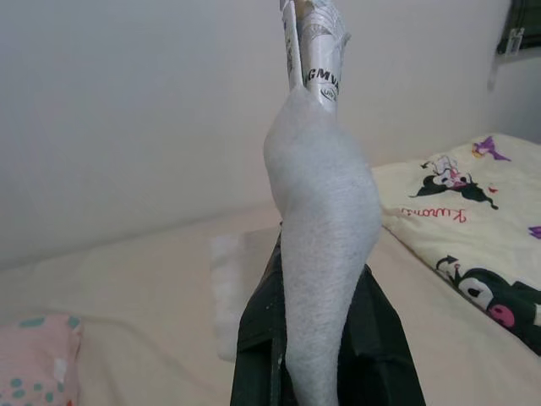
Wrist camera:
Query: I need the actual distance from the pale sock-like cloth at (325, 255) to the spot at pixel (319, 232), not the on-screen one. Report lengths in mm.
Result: Close to 5 mm.
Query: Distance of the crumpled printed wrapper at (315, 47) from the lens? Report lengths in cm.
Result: The depth is 11.3 cm.
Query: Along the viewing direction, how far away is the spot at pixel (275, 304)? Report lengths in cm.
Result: About 6.7 cm.
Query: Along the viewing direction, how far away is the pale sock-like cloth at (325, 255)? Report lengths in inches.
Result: The pale sock-like cloth at (325, 255) sits about 2.5 in away.
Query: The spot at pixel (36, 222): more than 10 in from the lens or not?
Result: yes
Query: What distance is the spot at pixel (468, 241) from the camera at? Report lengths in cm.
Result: 72.9 cm.
